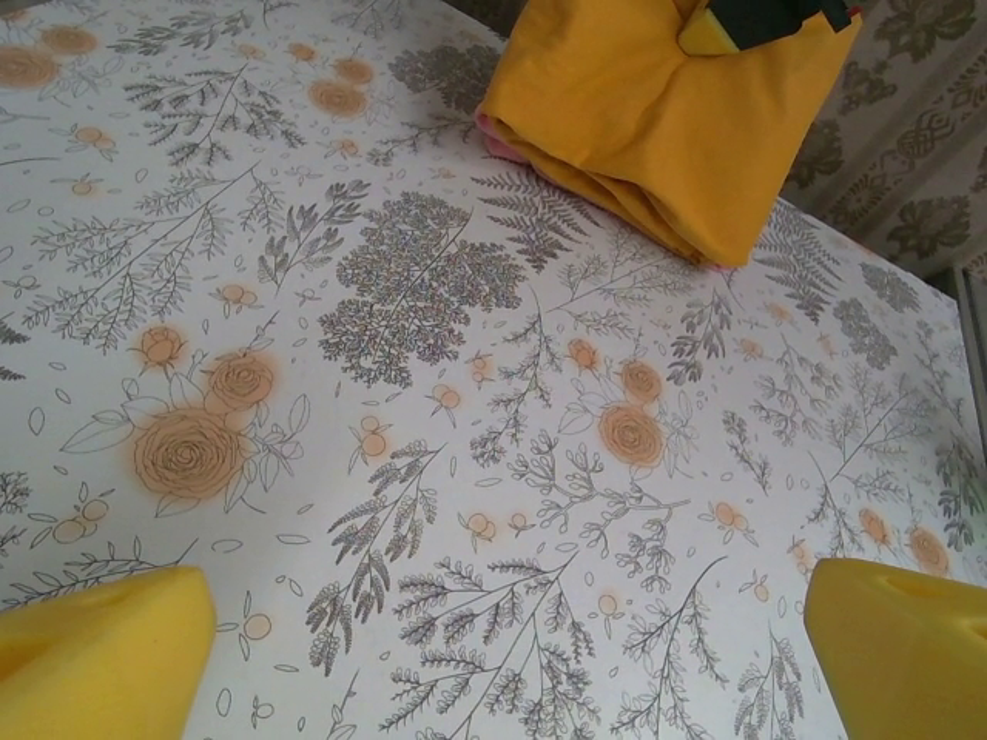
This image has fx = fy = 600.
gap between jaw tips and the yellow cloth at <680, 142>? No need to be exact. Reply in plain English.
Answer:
The gap between the jaw tips and the yellow cloth at <680, 142> is about 38 centimetres.
